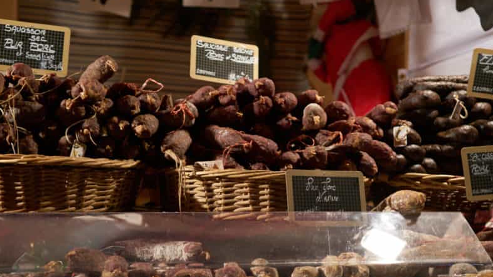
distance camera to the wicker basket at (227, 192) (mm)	1633
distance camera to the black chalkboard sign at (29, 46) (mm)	1696
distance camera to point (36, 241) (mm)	1338
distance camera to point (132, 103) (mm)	1635
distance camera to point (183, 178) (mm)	1652
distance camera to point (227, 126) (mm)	1750
